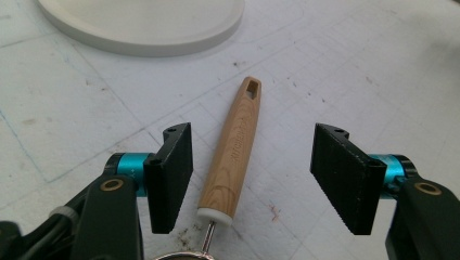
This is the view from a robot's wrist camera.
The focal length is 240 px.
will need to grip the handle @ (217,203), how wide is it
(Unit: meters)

0.022 meters

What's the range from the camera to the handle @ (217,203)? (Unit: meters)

The camera is 0.129 meters from the handle @ (217,203).

